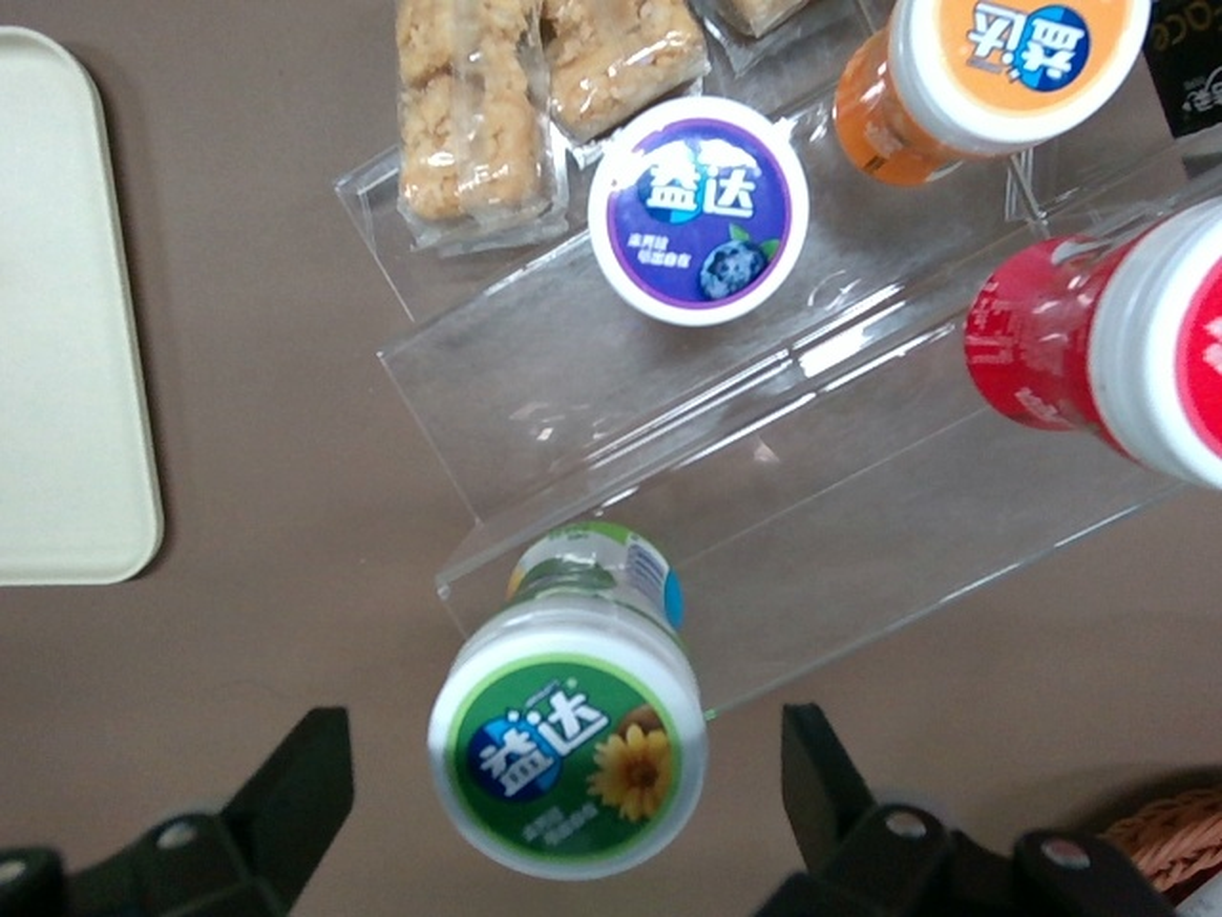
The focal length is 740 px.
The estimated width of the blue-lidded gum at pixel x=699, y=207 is 0.054m.
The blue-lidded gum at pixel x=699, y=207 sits 0.179m from the camera.
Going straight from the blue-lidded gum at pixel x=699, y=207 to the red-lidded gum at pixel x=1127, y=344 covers 0.096m.
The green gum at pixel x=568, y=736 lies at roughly 0.139m from the camera.
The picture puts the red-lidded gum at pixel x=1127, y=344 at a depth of 0.128m.
